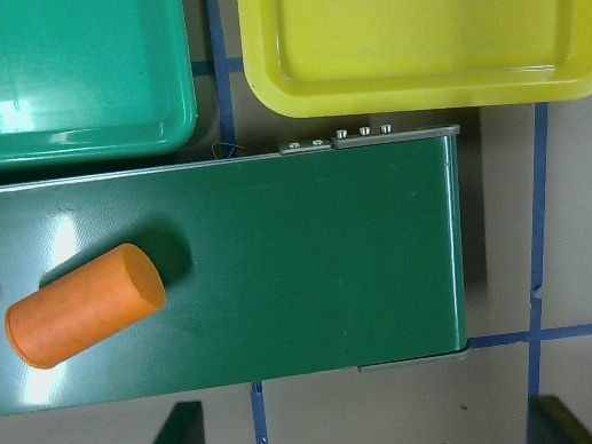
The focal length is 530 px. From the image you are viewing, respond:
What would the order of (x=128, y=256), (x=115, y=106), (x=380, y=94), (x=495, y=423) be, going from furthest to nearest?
(x=495, y=423)
(x=115, y=106)
(x=380, y=94)
(x=128, y=256)

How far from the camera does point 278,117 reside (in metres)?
0.391

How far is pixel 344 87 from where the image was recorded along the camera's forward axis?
0.372 m

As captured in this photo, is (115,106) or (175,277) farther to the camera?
(115,106)

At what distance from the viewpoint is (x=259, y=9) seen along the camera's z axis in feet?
1.129

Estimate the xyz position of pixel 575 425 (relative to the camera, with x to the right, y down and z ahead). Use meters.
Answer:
(0.066, 0.048, 0.123)

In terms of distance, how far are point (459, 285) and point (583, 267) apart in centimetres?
14.6

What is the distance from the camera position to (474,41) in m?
0.379

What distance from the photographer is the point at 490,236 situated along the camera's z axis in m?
0.418

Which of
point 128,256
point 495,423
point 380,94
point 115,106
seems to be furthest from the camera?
point 495,423

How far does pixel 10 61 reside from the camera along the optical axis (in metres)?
0.374

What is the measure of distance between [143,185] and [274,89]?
10.6 cm

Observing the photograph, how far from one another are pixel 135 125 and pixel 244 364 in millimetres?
185

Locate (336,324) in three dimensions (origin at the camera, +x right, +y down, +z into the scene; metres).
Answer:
(0.027, 0.069, 0.357)

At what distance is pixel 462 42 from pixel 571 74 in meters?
0.080

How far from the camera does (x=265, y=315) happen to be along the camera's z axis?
35.5 cm

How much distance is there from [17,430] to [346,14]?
418 mm

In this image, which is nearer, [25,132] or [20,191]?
[20,191]

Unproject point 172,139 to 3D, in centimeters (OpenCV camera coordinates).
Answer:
(-8.4, -5.6, 36.6)

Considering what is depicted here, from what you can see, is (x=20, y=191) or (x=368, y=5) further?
(x=368, y=5)

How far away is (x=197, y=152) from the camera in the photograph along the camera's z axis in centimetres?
39.5

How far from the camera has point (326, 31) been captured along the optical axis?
0.375m

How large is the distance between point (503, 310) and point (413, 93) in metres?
0.200
